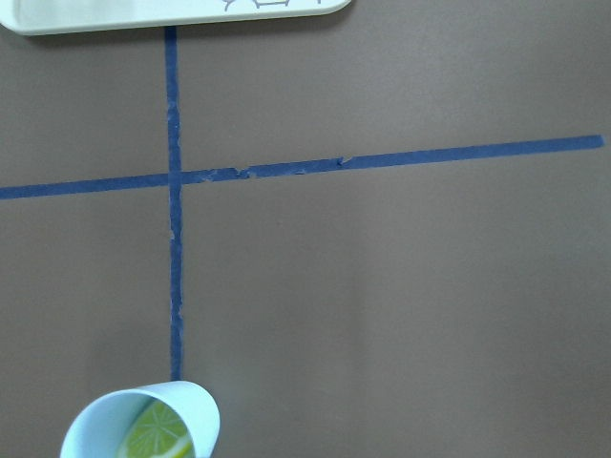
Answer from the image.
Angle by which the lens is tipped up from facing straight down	9°
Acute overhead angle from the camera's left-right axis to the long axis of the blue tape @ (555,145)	4°
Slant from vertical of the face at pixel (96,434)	13°
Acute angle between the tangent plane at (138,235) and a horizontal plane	0°
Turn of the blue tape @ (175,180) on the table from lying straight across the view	86°
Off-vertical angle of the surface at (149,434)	63°
